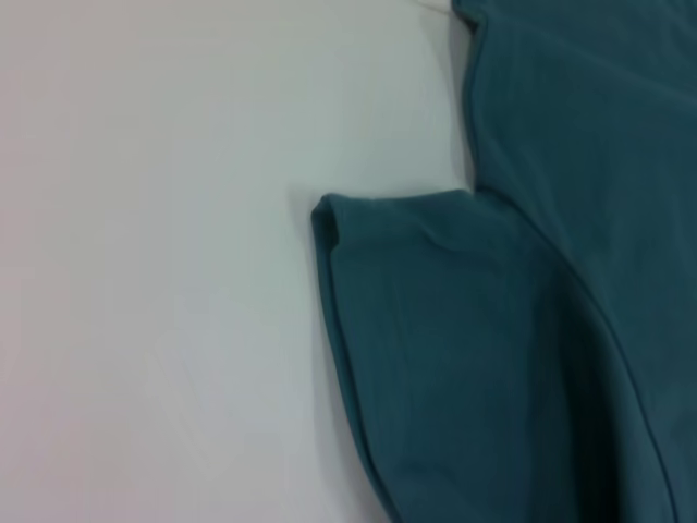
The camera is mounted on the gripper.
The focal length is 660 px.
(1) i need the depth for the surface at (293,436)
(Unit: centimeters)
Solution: The depth is 19.6 centimetres.
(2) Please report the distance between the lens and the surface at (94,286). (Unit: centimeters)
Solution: Approximately 19.4 centimetres.
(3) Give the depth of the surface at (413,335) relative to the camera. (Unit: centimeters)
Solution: It's about 22.6 centimetres away.
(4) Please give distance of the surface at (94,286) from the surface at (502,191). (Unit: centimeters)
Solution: 16.3 centimetres
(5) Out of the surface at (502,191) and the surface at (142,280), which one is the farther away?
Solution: The surface at (502,191) is deeper.
